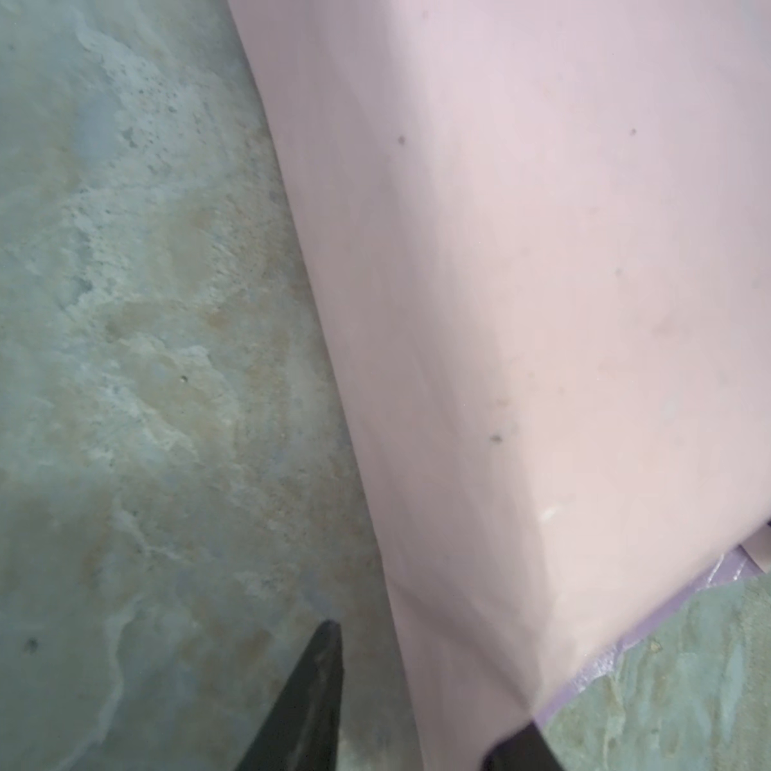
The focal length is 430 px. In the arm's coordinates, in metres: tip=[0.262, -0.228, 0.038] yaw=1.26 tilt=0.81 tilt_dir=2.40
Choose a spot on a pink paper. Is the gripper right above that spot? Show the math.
Pink paper: pixel (598, 277)
Where the gripper would land: (355, 617)
Gap right in the image ≈ 0.015 m
Gap up in the image ≈ 0.062 m
Image right, in the arm's axes = (cos(yaw), sin(yaw)) = (cos(1.26), sin(1.26)) = (0.306, 0.952)
Image up, in the arm's axes = (-sin(yaw), cos(yaw)) = (-0.952, 0.306)
Move = gap right * image right + gap up * image up = 0.015 * (0.306, 0.952) + 0.062 * (-0.952, 0.306) = (-0.054, 0.033) m
Goal = tip + move = (0.262, -0.228) + (-0.054, 0.033) = (0.208, -0.195) m
Length of the move = sqrt((-0.054)^2 + 0.033^2) = 0.063 m
Lined up (within 0.02 m)? 0.063 >= 0.02, so no
